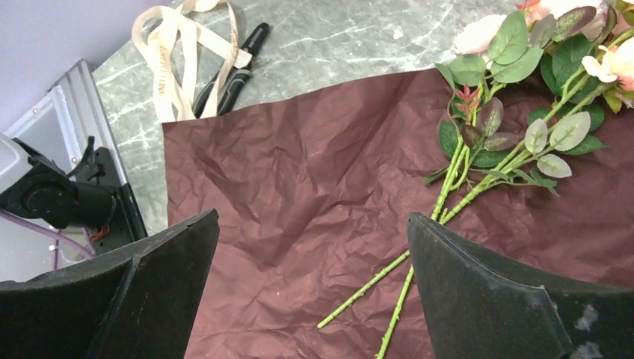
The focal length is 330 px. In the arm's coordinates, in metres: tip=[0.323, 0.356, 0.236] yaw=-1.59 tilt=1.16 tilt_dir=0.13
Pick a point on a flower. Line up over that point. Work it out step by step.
Flower: at (472, 41)
Spot straight below the gripper: (385, 245)
Gap right in the picture ≈ 0.105 m
Gap up in the picture ≈ 0.194 m
Picture right, in the arm's axes = (cos(yaw), sin(yaw)) = (cos(-1.59), sin(-1.59)) = (-0.019, -1.000)
Picture up, in the arm's axes = (-sin(yaw), cos(yaw)) = (1.000, -0.019)
Move = gap right × picture right + gap up × picture up = 0.105 × (-0.019, -1.000) + 0.194 × (1.000, -0.019) = (0.192, -0.109) m
New position = tip + move = (0.323, 0.356) + (0.192, -0.109) = (0.515, 0.247) m
Length of the move = √(0.192² + (-0.109)²) = 0.221 m
Lined up already (within 0.02 m)? 0.221 ≥ 0.02, so no
